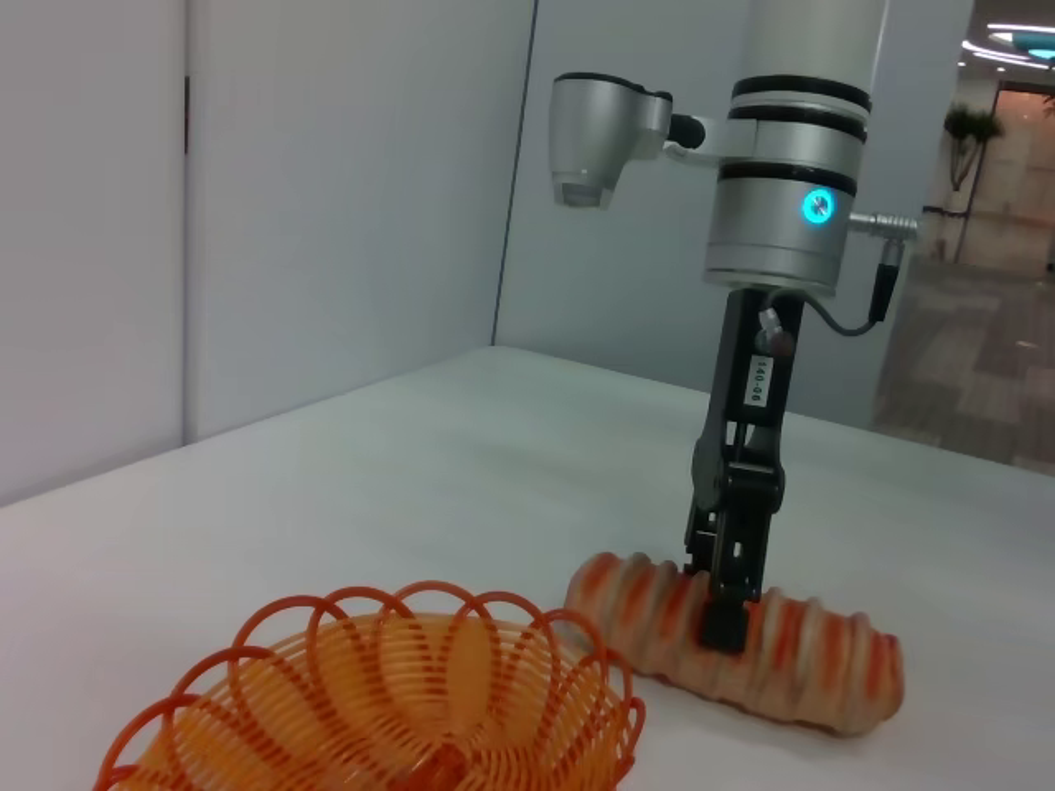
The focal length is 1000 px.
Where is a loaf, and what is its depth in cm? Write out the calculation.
Position in the image: (818, 668)
Edge pixels: (567, 591), (902, 692)
Span in pixels = sqrt((902 - 567)^2 + (692 - 591)^2) = 350 px
True span ≈ 13.3 cm
Depth = focal length * true span / span in pixels = 1000 * 13.3 / 350 = 38.0 cm
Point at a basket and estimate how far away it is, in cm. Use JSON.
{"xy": [398, 699], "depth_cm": 32.9}
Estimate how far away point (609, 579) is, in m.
0.415
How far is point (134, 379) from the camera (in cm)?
55.2
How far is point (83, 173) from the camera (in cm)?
49.2
